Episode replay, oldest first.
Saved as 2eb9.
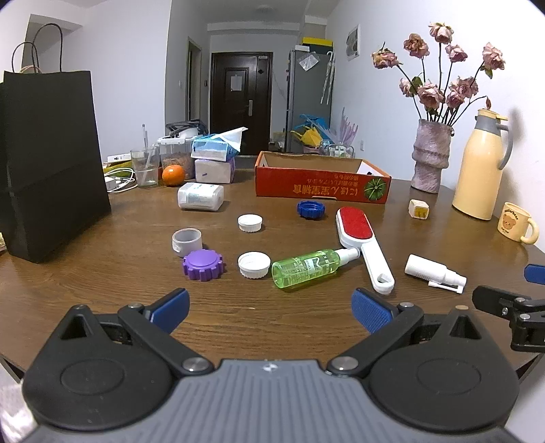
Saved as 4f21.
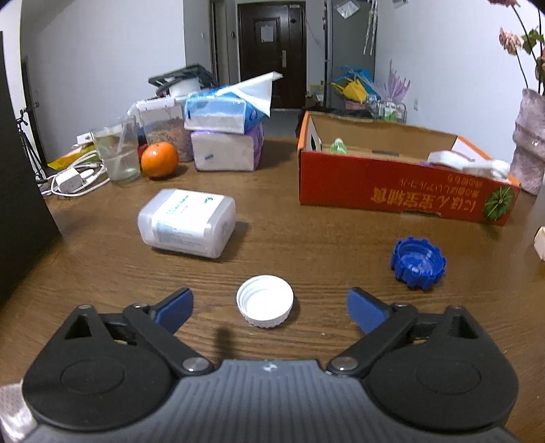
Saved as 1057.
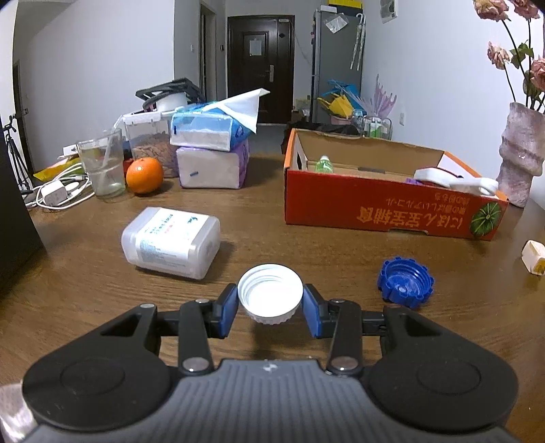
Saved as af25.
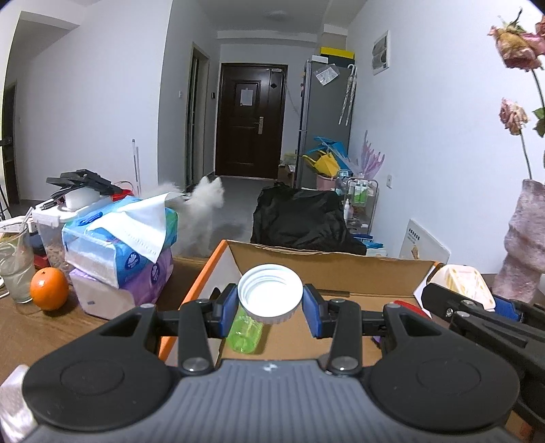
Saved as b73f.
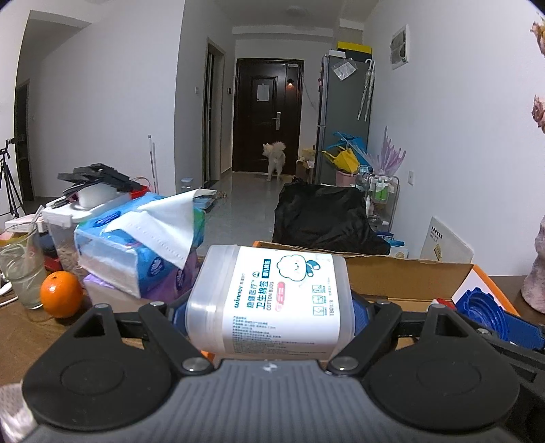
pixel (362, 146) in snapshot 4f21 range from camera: 0.464 meters.
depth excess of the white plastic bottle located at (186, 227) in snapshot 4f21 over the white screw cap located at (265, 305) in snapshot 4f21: 0.040 meters.
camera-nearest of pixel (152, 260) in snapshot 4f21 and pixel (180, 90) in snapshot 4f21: Pixel (152, 260) in snapshot 4f21.
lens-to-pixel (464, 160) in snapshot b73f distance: 0.912 meters.
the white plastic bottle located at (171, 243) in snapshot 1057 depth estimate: 0.209 meters.
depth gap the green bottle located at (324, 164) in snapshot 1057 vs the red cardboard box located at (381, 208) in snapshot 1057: 0.120 meters.
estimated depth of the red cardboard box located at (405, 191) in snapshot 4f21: 0.270 meters.
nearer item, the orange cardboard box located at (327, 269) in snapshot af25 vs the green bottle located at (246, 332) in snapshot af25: The green bottle.
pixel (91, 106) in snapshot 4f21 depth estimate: 2.305 meters.
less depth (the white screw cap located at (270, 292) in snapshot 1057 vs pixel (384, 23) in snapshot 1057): The white screw cap located at (270, 292) in snapshot 1057.
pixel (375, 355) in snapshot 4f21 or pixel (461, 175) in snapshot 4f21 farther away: Pixel (461, 175) in snapshot 4f21.
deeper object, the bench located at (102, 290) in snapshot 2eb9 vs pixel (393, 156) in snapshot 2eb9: Pixel (393, 156) in snapshot 2eb9.
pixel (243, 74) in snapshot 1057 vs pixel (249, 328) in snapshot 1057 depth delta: 3.763 meters.
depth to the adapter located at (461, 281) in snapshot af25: 0.128 meters.
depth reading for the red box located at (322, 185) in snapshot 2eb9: 0.578 meters.
